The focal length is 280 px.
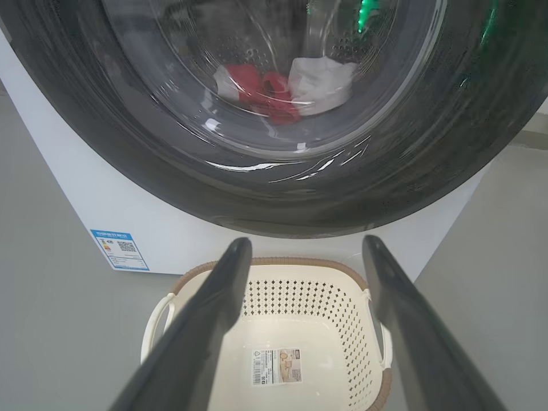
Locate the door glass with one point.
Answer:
(261, 51)

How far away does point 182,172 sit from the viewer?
336 mm

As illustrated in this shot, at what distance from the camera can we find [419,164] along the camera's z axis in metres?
0.28

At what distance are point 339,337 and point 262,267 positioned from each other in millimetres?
178

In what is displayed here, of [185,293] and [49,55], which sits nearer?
[49,55]

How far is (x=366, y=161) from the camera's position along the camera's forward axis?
30.3cm

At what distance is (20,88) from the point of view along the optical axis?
0.32 metres

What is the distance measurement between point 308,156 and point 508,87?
8.12 inches

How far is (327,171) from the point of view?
319mm

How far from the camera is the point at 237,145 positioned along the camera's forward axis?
350 mm

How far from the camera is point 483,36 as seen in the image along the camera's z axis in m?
0.21

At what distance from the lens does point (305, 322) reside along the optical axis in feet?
1.61

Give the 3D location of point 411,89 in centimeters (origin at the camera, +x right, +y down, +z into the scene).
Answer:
(14.0, -11.9, 26.8)

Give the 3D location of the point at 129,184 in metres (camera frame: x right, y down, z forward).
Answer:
(-0.196, -0.029, 0.399)

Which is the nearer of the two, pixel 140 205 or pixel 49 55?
pixel 49 55

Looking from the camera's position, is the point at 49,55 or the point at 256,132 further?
the point at 256,132

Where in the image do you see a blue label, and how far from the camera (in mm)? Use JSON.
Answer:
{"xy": [119, 249], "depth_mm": 513}

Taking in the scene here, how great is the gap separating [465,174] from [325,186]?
0.498ft

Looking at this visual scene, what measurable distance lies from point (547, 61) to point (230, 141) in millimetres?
319
